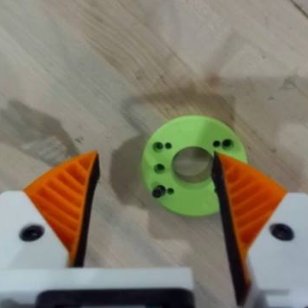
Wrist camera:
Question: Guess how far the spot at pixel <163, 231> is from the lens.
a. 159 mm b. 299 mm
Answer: b

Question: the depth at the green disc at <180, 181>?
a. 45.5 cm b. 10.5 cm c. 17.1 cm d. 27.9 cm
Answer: d

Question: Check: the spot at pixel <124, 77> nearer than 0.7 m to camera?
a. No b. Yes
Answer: b

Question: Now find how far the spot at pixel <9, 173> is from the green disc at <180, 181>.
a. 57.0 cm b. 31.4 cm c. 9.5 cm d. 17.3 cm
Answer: d

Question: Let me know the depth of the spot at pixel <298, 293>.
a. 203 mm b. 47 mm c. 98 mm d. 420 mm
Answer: c

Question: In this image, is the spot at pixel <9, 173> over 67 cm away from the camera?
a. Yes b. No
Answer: b

